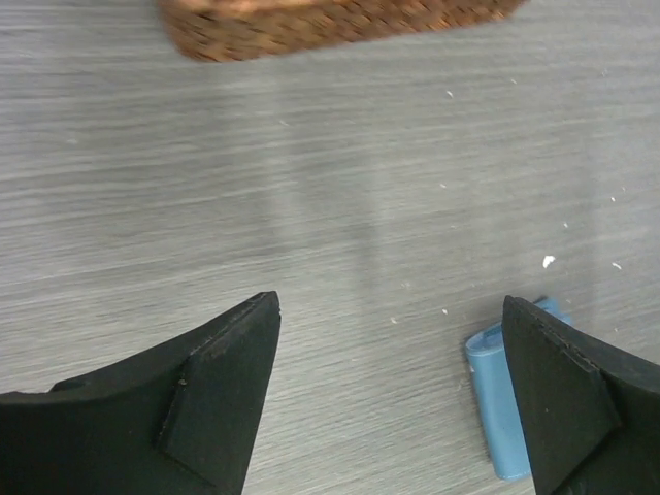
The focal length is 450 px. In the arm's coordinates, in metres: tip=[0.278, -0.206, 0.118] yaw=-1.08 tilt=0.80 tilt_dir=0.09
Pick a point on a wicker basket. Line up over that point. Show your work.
Wicker basket: pixel (222, 30)
Going straight down, the gripper lands at: (318, 255)
Error right in the image ~ -0.046 m
Error up in the image ~ 0.094 m
Image right, in the arm's axes = (cos(yaw), sin(yaw)) = (cos(-1.08), sin(-1.08)) = (0.471, -0.882)
Image up, in the arm's axes = (-sin(yaw), cos(yaw)) = (0.882, 0.471)
Move = error right * image right + error up * image up = -0.046 * (0.471, -0.882) + 0.094 * (0.882, 0.471) = (0.061, 0.085) m
Target = tip + move = (0.278, -0.206) + (0.061, 0.085) = (0.339, -0.121) m
Distance to move = sqrt(0.061**2 + 0.085**2) = 0.105 m
Already lined up (within 0.02 m)? 0.105 >= 0.02, so no
